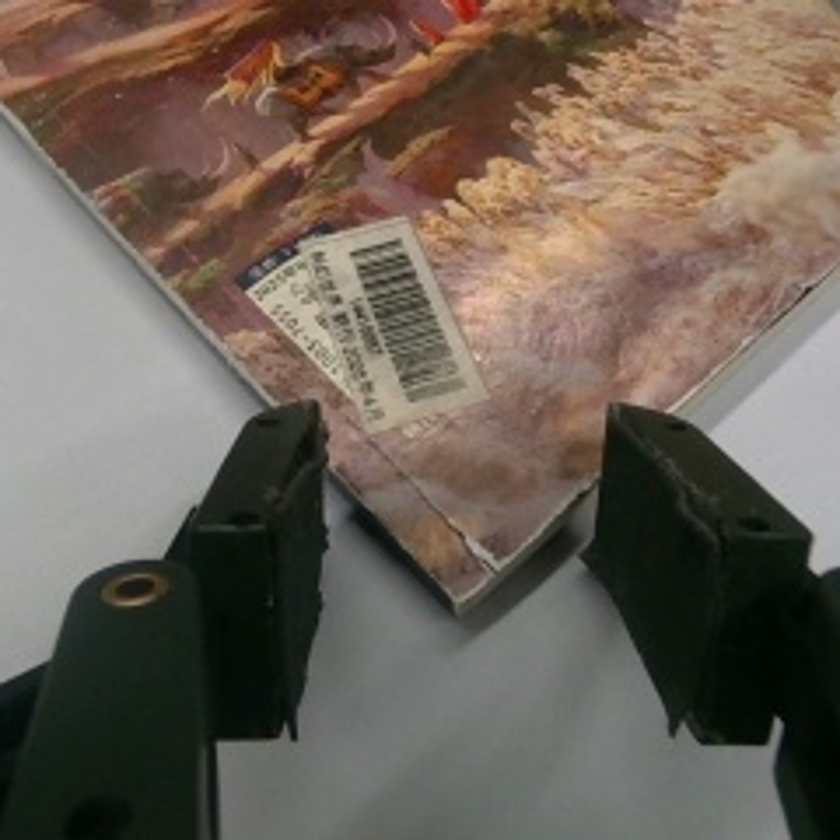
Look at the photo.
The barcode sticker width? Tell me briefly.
Approximately 1.8 cm.

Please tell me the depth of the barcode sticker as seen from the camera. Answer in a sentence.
The depth is 11.3 cm.

